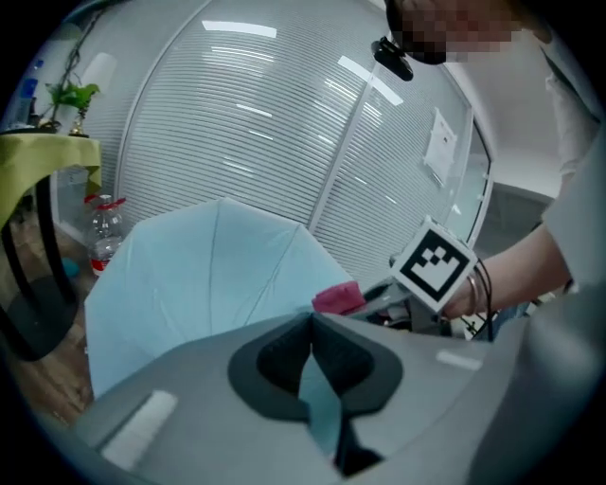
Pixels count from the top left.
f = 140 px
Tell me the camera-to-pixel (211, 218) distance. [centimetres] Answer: About 31.3 centimeters.
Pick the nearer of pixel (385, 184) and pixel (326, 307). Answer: Pixel (326, 307).
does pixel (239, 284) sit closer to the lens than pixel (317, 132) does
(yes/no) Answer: Yes.
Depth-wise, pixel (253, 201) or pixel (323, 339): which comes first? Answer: Pixel (323, 339).
